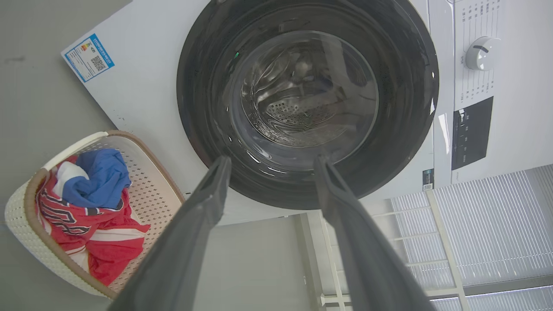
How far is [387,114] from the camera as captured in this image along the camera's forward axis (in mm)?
409

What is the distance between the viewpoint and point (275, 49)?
0.415m

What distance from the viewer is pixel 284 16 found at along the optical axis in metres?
0.353

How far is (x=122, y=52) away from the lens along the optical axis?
42.9cm

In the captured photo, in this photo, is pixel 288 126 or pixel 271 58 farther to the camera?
pixel 288 126

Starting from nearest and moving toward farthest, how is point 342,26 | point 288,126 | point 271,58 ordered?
1. point 342,26
2. point 271,58
3. point 288,126

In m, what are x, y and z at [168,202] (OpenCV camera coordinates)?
(-0.267, 0.133, 0.530)

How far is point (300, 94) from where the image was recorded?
47.6 cm

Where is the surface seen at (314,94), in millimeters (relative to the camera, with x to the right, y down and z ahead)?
(88, -123, 469)

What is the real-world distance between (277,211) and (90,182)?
1.458ft

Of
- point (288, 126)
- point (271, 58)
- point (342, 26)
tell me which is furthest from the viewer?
point (288, 126)

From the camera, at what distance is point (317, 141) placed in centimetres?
52.4

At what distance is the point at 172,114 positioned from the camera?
1.615 feet

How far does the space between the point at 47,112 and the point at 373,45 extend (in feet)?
2.169

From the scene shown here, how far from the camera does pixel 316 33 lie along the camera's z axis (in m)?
0.376

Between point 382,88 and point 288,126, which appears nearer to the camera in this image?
point 382,88

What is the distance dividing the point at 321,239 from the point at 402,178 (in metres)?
1.679

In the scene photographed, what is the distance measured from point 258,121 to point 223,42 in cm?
19.9

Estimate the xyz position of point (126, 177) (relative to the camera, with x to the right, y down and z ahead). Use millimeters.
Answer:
(-284, 53, 402)

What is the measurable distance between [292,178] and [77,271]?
42.8 centimetres

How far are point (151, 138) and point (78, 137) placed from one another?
5.91 inches

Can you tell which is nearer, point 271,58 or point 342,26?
point 342,26

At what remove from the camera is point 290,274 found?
1.396 metres
